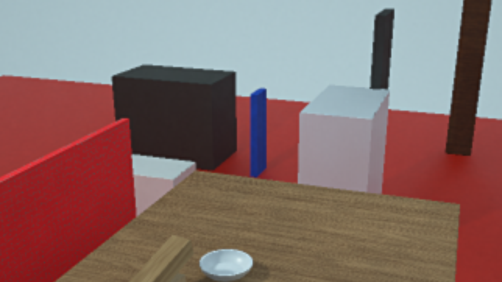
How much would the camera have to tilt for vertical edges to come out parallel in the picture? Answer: Approximately 18°.
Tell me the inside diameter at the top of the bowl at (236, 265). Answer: Approximately 9.6 cm.
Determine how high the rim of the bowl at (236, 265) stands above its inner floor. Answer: Approximately 2.1 cm.
